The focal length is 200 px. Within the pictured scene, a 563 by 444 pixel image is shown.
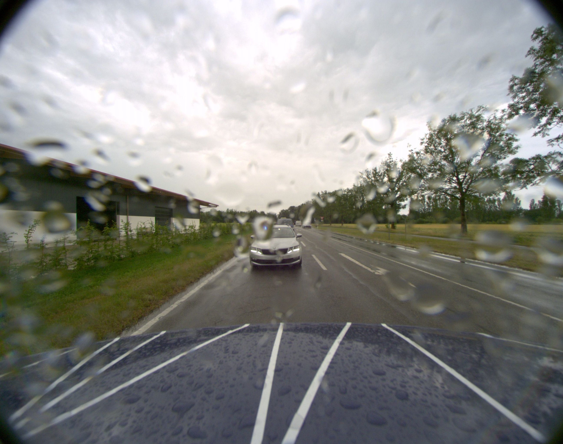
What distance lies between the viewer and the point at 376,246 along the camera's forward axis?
12.7 metres

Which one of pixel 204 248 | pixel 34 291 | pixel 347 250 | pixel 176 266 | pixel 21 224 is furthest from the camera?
pixel 21 224

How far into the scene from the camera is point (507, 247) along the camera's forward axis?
1331 cm

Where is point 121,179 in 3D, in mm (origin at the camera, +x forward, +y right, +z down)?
(22754, -18600, -5120)

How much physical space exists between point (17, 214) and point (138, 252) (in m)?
17.9

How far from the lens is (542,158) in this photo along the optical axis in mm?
11894

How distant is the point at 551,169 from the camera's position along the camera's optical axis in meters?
11.8

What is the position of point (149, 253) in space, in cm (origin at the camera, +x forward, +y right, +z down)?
(1087, -734, 161)

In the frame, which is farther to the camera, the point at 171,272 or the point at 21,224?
the point at 21,224

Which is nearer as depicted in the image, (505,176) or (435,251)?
(435,251)

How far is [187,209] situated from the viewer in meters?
49.4

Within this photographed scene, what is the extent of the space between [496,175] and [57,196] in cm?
4142

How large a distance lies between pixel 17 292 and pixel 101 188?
1068 inches

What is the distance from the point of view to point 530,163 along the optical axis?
12.6 m

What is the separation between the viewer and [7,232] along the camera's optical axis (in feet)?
55.9

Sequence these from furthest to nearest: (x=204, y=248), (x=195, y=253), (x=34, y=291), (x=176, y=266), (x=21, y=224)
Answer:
(x=21, y=224) → (x=204, y=248) → (x=195, y=253) → (x=176, y=266) → (x=34, y=291)

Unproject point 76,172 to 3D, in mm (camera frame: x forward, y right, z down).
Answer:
(22112, -23100, -5736)

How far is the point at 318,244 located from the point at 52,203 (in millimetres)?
27200

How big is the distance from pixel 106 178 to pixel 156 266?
20156 millimetres

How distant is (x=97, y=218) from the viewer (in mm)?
48416

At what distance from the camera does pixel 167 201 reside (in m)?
40.6

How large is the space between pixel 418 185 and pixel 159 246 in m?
24.3
